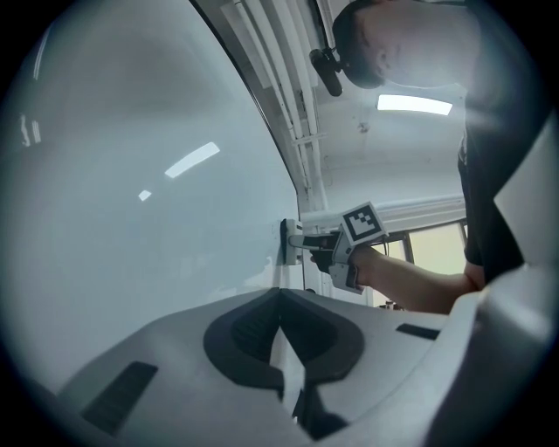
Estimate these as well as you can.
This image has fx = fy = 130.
The photo places the spot at pixel (222, 144) at a depth of 14.8 cm.
The distance between the lens and the spot at pixel (178, 237) is 8.8 cm.
The depth of the eraser at (286, 246) is 31.3 cm.
Judging by eye, the spot at pixel (282, 180) is 42.8 cm from the camera.
Looking through the camera, the spot at pixel (331, 132) is about 186.0 cm away.
